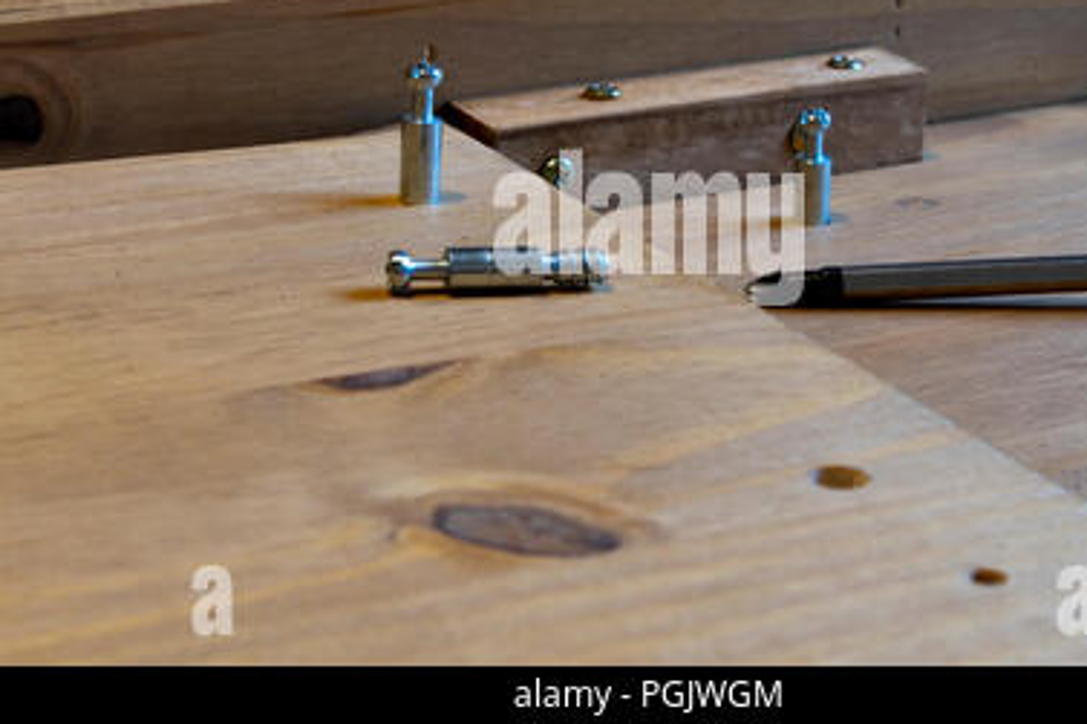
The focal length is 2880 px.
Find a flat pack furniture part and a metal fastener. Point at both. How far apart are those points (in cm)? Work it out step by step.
Flat pack furniture part: pixel (710, 116), depth: about 66.7 cm
Metal fastener: pixel (497, 269), depth: about 52.6 cm
Offset in the image plane: about 5.5 cm
Depth offset = 66.7 - 52.6 = 14.1 cm
Total distance = sqrt(offset in the image plane^2 + depth offset^2) = sqrt(5.5^2 + 14.1^2) = 15.1 cm
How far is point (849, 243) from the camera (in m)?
0.640
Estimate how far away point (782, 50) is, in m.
0.700
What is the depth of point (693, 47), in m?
0.689
